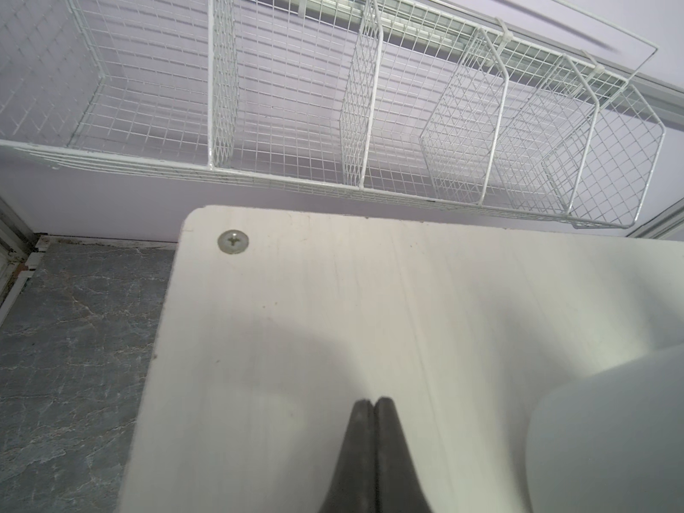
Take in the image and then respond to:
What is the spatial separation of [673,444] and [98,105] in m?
0.404

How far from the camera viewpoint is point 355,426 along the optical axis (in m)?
0.078

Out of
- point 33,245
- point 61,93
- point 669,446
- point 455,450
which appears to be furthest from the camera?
point 33,245

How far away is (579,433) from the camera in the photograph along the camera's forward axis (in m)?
0.081

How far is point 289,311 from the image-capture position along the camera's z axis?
116mm

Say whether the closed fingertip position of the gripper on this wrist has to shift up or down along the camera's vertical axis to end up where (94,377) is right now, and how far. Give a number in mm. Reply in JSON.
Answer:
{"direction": "down", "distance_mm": 91}

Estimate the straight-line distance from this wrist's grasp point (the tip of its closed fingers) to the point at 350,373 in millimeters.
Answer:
16

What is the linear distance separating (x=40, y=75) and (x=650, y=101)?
0.629 m

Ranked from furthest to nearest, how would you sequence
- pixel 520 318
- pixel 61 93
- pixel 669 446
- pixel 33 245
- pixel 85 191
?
pixel 33 245 → pixel 85 191 → pixel 61 93 → pixel 520 318 → pixel 669 446

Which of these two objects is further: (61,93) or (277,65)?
(277,65)

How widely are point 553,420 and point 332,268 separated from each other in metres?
0.098

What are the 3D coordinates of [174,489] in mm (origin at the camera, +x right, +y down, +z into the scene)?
(-45, 59, 83)

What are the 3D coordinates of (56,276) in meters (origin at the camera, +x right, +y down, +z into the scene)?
(-0.400, 0.026, 0.445)

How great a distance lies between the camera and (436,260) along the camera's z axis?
148mm

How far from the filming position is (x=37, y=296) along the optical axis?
16.79 inches

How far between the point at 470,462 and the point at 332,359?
60mm

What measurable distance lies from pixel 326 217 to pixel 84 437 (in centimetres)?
41.2

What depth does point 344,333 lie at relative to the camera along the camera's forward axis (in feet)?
0.381

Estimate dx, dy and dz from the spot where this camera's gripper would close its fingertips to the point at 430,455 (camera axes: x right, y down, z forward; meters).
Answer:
(0.023, 0.015, 0.003)

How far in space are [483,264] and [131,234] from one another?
550mm

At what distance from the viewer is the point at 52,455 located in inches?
13.57

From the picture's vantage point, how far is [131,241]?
0.497 metres

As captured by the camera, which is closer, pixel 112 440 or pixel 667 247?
pixel 667 247

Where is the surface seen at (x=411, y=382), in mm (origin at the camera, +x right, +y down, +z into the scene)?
(28, 46, 111)

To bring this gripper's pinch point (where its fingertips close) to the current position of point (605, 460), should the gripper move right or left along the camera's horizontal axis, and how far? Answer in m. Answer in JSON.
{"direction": "right", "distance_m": 0.062}

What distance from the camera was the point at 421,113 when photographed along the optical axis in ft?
1.197

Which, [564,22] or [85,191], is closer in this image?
[564,22]
